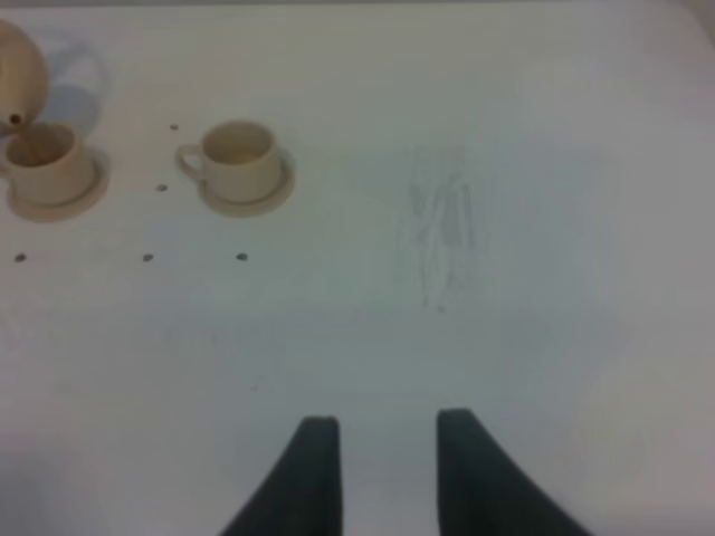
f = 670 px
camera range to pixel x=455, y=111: 576 mm
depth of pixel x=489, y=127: 560 mm
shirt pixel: No shirt visible
